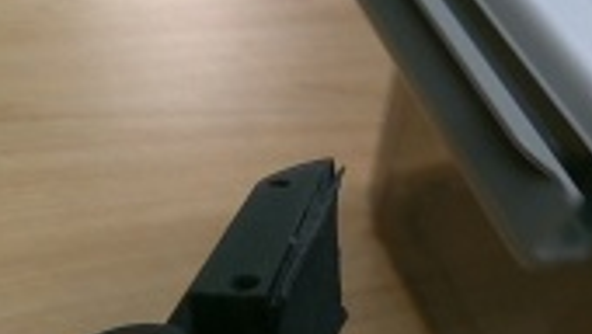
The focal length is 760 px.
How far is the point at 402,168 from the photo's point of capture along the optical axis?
23.8 centimetres

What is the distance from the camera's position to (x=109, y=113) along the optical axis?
278 millimetres

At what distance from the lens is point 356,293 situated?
9.49 inches

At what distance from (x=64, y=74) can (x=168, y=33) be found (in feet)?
0.149

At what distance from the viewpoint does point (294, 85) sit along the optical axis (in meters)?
0.306

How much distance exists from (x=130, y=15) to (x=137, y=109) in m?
0.055

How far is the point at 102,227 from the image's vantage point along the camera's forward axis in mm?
244

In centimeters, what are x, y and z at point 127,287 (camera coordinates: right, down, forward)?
(-4.7, 3.5, 23.1)

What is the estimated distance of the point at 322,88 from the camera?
0.307 meters

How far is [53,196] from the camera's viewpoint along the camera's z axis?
0.250 metres

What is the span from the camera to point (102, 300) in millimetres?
227

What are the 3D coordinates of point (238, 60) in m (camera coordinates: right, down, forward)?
(-0.021, -0.042, 0.310)

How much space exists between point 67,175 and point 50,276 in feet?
0.128

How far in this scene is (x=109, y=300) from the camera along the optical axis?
0.227m

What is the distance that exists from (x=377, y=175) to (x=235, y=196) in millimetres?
48

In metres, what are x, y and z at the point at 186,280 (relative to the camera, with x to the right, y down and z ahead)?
(-0.032, 0.034, 0.236)
